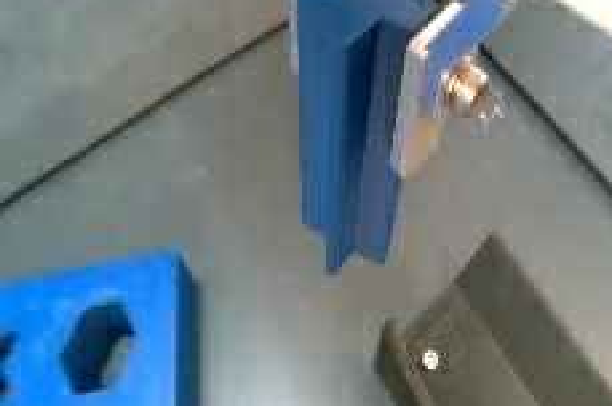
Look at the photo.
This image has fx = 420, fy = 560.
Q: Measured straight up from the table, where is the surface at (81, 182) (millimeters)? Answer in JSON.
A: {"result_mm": 0}
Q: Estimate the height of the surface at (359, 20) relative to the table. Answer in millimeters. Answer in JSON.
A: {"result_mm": 216}
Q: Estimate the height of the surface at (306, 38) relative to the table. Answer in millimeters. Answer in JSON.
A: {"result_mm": 204}
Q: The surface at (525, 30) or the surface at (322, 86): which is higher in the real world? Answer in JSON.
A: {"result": "surface at (322, 86)"}
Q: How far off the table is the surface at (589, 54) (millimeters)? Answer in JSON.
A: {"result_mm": 47}
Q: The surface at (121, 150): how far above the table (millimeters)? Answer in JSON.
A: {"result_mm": 0}
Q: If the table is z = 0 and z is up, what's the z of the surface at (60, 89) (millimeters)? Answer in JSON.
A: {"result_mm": 37}
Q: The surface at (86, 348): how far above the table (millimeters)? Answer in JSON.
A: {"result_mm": 29}
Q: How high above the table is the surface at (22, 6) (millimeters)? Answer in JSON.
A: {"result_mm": 77}
